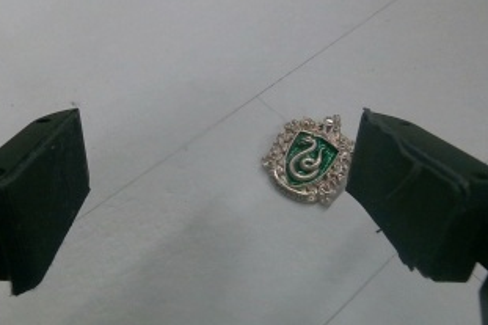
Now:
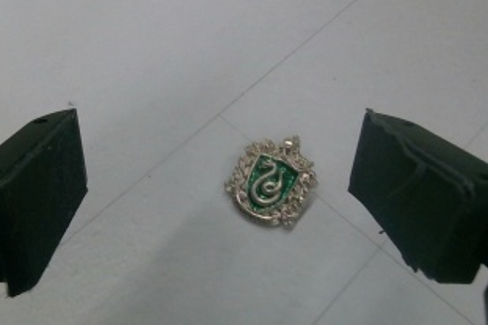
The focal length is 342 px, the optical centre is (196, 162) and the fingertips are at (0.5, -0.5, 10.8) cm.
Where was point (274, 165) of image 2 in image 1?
[314, 142]
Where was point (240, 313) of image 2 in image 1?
[274, 284]
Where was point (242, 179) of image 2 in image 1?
[280, 155]
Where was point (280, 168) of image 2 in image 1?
[319, 145]
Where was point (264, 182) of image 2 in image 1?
[303, 158]
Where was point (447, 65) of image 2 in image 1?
out of view
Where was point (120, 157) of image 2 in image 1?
[156, 130]
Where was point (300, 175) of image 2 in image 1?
[340, 152]
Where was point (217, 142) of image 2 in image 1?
[255, 120]
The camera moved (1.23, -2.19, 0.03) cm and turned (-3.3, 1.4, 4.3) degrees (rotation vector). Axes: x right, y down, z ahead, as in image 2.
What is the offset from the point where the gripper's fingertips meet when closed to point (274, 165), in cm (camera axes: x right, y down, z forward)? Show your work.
In image 1: (314, 142)
Lens distortion: small
Corrected for the turn = (314, 142) rotated by (3.3, -1.4, -4.3) degrees = (303, 114)
Parallax in y = 114 - 165 = -51 px
Pixels from centre = 114 - 162 = -48 px
Depth = (focal length * move down - pixels from centre * move ahead) / parallax = (342 * (-2.19) - (-48) * 0.03) / (-51) = (-748.98 - (-1.44)) / (-51) = -747.54 / (-51) = 14.7 cm
Right of the camera = (x - centre x) * depth / focal length = (274 - 196) * 14.7 / 342 = 3.4 cm
Down from the camera = (y - centre y) * depth / focal length = (165 - 162) * 14.7 / 342 = 0.1 cm
From the fingertips = (right, down, depth) - fingertips = (3.4, 0.1, 14.7) - (0.5, -0.5, 10.8) = (2.9, 0.6, 3.9) cm
Would the fingertips close on that exact spot? no
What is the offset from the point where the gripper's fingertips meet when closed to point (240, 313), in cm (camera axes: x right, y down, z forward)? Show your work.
In image 1: (274, 284)
Lens distortion: small
Corrected for the turn = (274, 284) rotated by (3.3, -1.4, -4.3) degrees = (272, 256)
Parallax in y = 256 - 313 = -57 px
Pixels from centre = 256 - 162 = 94 px
Depth = (focal length * move down - pixels from centre * move ahead) / parallax = (342 * (-2.19) - 94 * 0.03) / (-57) = (-748.98 - 2.82) / (-57) = -751.8 / (-57) = 13.2 cm
Right of the camera = (x - centre x) * depth / focal length = (240 - 196) * 13.2 / 342 = 1.7 cm
Down from the camera = (y - centre y) * depth / focal length = (313 - 162) * 13.2 / 342 = 5.8 cm
From the fingertips = (right, down, depth) - fingertips = (1.7, 5.8, 13.2) - (0.5, -0.5, 10.8) = (1.2, 6.3, 2.4) cm
Would the fingertips close on that exact spot? no
